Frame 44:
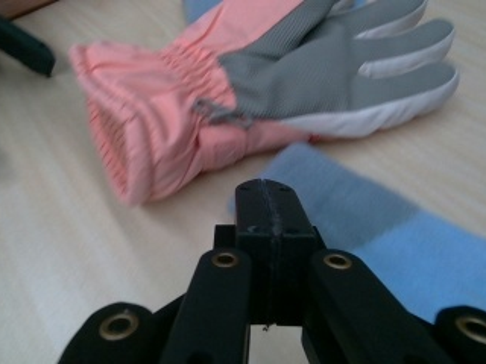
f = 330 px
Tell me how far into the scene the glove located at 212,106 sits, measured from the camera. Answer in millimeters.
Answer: Approx. 145 mm
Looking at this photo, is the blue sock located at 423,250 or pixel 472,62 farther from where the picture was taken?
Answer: Pixel 472,62
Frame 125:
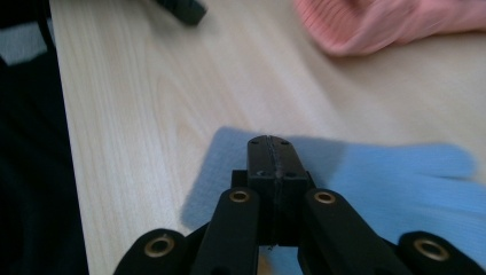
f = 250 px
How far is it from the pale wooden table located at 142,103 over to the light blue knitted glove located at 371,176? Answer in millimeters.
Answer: Approx. 140 mm
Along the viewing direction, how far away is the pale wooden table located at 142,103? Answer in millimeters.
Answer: Approx. 162 mm
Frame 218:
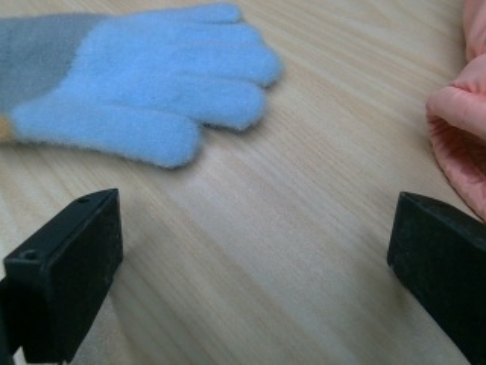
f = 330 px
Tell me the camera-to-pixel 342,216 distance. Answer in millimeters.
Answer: Approx. 110 mm
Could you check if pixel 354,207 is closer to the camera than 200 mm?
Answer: Yes
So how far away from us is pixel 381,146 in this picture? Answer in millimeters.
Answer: Approx. 124 mm
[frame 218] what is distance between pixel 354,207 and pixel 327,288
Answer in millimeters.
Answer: Approx. 29 mm
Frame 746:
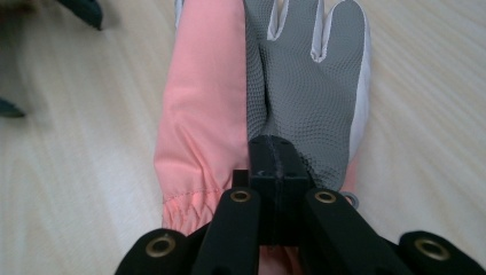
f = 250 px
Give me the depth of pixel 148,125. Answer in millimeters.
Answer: Approx. 150 mm
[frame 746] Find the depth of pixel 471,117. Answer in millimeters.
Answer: Approx. 138 mm
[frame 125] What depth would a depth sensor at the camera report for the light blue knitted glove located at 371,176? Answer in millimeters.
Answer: Approx. 116 mm
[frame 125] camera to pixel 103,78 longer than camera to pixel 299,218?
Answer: Yes
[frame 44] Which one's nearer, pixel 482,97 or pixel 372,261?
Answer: Pixel 372,261
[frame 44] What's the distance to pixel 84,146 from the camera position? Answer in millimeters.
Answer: Approx. 189 mm
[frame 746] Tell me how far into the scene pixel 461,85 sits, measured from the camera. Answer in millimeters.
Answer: Approx. 146 mm
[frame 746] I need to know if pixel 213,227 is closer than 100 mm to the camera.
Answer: Yes
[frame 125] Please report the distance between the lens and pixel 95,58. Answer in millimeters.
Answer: Approx. 186 mm
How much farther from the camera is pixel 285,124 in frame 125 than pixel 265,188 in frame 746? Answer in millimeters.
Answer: 65 mm
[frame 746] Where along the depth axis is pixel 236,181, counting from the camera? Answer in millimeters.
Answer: Approx. 88 mm
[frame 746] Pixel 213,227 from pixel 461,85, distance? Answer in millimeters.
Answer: Approx. 170 mm
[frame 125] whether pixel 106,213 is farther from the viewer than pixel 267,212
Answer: Yes
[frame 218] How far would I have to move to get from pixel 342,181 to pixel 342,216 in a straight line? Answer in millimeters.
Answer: Approx. 13 mm
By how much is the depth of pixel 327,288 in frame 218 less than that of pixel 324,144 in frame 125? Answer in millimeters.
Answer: 29 mm
